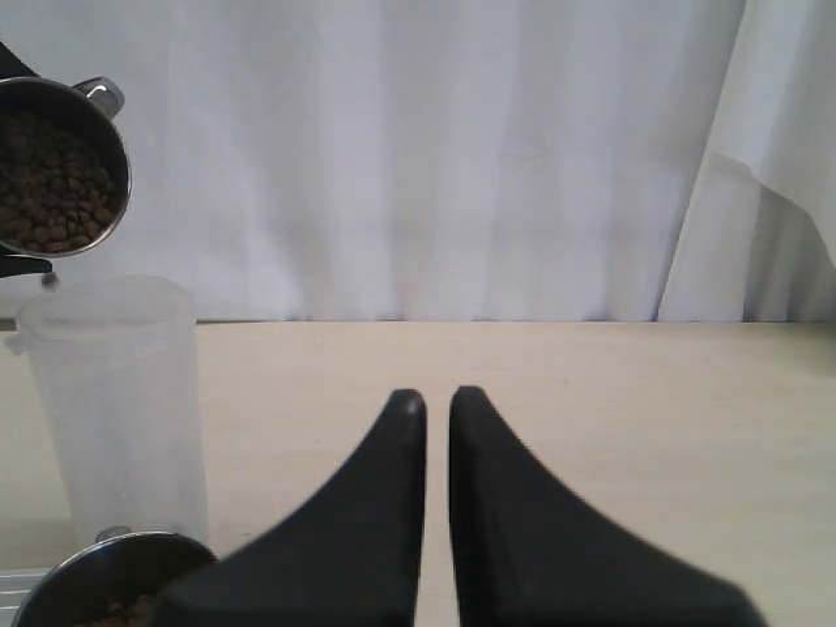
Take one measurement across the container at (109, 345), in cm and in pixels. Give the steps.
True size ≈ 12.8 cm
Edge pixels: (98, 281), (113, 527)
Size in the image = sqrt((113 - 98)^2 + (527 - 281)^2) = 246 px
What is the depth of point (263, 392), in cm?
58.9
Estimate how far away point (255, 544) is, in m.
0.066
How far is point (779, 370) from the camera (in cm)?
65.9
